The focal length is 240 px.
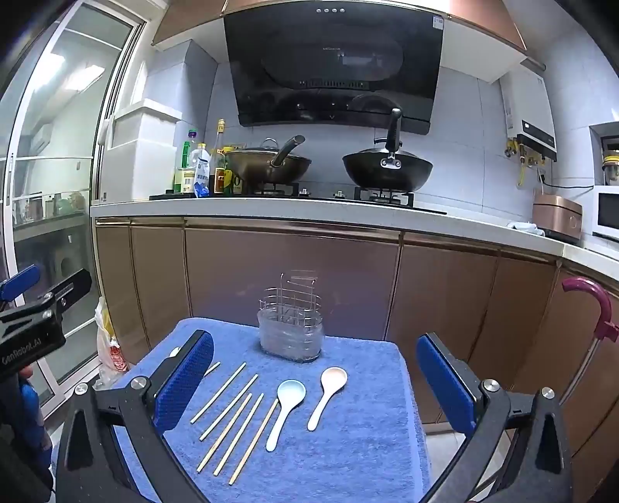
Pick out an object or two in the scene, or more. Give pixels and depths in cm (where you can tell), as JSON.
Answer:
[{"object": "blue towel", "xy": [368, 445], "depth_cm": 28.4}, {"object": "pale blue spoon", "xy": [286, 406], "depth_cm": 35.5}, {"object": "pale pink spoon", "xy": [329, 391], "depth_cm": 39.9}, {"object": "wire rack", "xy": [291, 333]}]

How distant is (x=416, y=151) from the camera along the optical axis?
0.958m

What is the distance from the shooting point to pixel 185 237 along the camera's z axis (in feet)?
1.935

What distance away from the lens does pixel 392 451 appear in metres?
0.268

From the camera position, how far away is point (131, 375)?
349mm

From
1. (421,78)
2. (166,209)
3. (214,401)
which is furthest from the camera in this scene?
(421,78)

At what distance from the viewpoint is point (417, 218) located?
1.621 feet

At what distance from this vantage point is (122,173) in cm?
57.0

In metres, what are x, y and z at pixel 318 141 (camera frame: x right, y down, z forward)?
(0.015, -0.569, 1.005)

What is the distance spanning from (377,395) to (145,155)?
0.946m

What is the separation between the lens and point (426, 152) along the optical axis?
952 millimetres

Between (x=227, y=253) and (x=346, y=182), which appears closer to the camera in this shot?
(x=227, y=253)

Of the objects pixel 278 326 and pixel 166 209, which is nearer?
pixel 278 326

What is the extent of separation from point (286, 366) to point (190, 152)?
80.4cm

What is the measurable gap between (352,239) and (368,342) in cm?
26.6

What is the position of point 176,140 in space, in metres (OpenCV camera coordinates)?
(-0.563, -0.501, 0.756)

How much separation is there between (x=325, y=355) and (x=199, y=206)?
48.5 cm

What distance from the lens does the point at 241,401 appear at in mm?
362
